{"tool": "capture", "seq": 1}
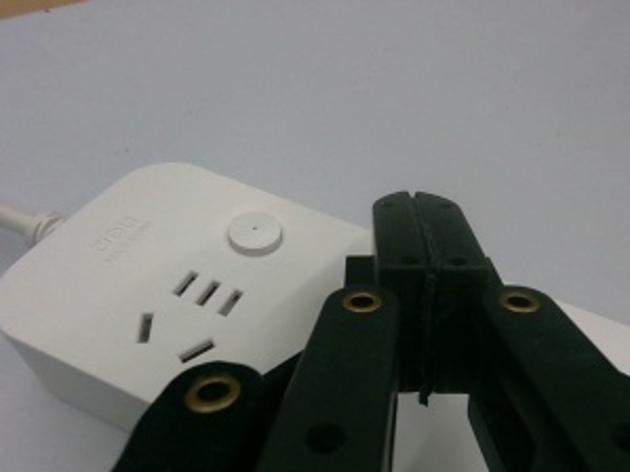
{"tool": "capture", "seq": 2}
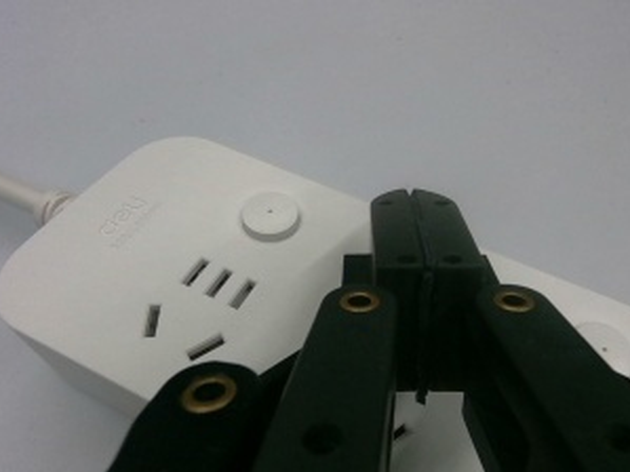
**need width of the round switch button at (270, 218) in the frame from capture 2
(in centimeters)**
1.4 cm

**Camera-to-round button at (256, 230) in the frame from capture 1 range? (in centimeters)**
12.5 cm

